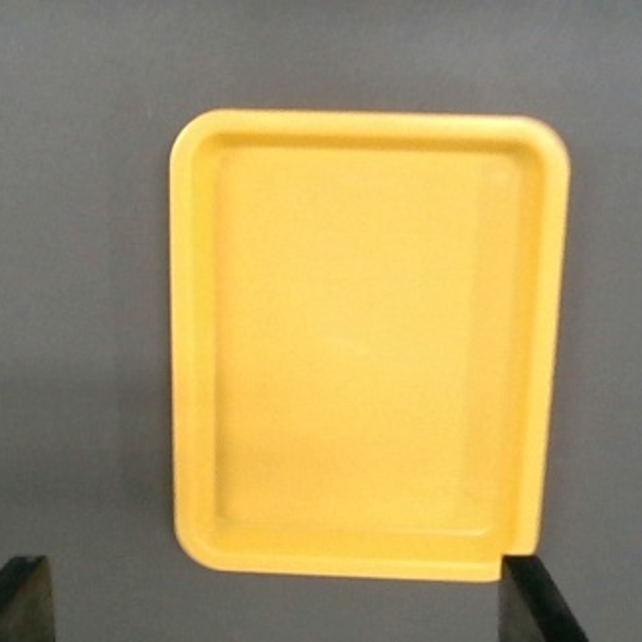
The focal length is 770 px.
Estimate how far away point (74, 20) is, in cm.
53.0
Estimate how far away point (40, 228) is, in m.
0.560
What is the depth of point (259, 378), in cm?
57.0
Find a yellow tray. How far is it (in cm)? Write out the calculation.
Pixel: (366, 259)
Edge pixels: (357, 573), (371, 115)
Apparent size = sqrt((371 - 357)^2 + (573 - 115)^2) = 458 px
Real size ≈ 33.1 cm
Depth = focal length * real size / apparent size = 770 * 33.1 / 458 = 55.6 cm
